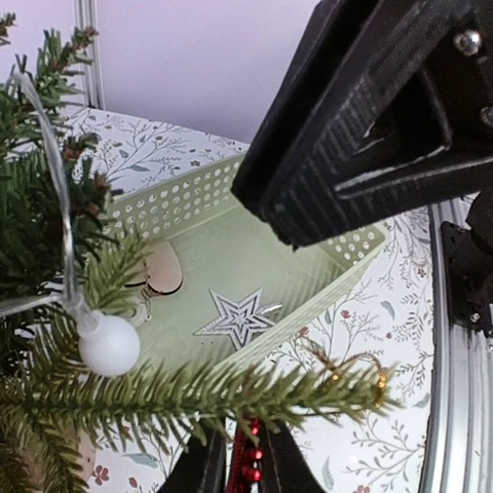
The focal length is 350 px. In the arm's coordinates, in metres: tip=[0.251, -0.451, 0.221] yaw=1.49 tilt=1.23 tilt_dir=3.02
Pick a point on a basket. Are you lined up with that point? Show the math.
Basket: at (230, 254)
Going straight down, the gripper lands at: (241, 418)
Error right in the image: about 0.009 m, ignoring height (the point only appears left of the landing spot because of the viewpoint)
Error up in the image: about 0.259 m
Image right, in the arm's axes = (cos(yaw), sin(yaw)) = (cos(1.49), sin(1.49)) = (0.081, 0.997)
Image up, in the arm's axes = (-sin(yaw), cos(yaw)) = (-0.997, 0.081)
Move = error right * image right + error up * image up = 0.009 * (0.081, 0.997) + 0.259 * (-0.997, 0.081) = (-0.257, 0.030) m
Goal = tip + move = (0.251, -0.451) + (-0.257, 0.030) = (-0.006, -0.421) m
Length of the move = sqrt((-0.257)^2 + 0.030^2) = 0.259 m
Lined up (within 0.02 m)? 0.259 >= 0.02, so no
